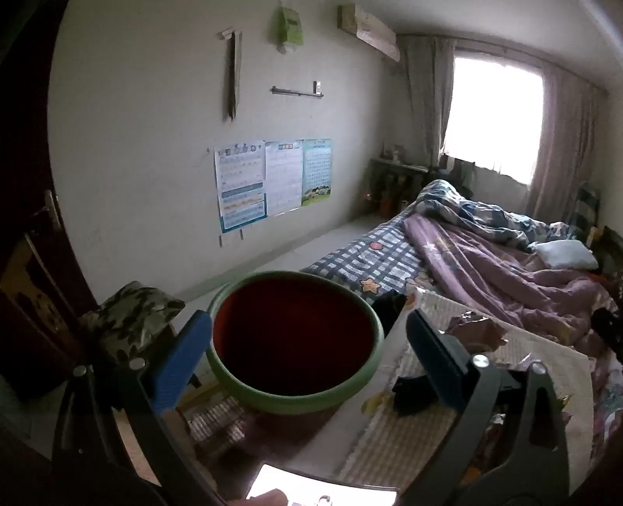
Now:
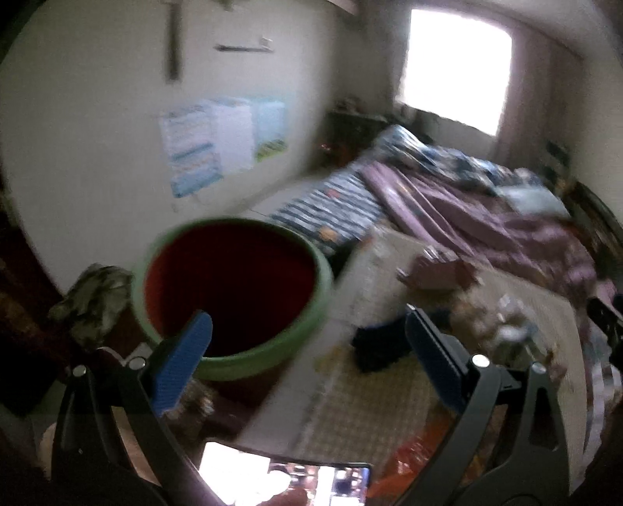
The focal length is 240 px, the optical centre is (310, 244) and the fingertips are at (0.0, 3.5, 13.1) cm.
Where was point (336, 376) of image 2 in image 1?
[378, 417]
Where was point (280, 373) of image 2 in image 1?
[332, 413]
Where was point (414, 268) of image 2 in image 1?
[449, 327]
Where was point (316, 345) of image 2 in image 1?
[366, 393]
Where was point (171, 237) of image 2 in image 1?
[235, 287]
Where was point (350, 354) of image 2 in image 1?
[391, 399]
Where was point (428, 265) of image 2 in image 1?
[462, 324]
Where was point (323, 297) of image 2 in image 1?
[376, 355]
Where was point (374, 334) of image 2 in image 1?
[411, 382]
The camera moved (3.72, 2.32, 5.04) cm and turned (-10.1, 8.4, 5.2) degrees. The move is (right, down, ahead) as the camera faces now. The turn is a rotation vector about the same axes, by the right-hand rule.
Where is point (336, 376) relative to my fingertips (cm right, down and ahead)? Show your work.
In image 1: (378, 417)
Lens distortion: too large to triangulate
Depth ≈ 22.4 cm
Right of the camera ≈ 2.7 cm
Down from the camera ≈ 13.9 cm
From the fingertips = (right, down, depth) - fingertips = (2.7, 13.9, 22.4) - (0.0, 3.5, 13.1) = (2.7, 10.4, 9.3) cm
Would closing now pinch that exact spot? no
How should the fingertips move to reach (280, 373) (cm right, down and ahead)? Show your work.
In image 1: (332, 413)
Lens distortion: too large to triangulate
Depth ≈ 22.5 cm
Right of the camera ≈ -3.2 cm
Down from the camera ≈ 13.7 cm
From the fingertips = (right, down, depth) - fingertips = (-3.2, 13.7, 22.5) - (0.0, 3.5, 13.1) = (-3.2, 10.2, 9.4) cm
Would closing now pinch that exact spot? no
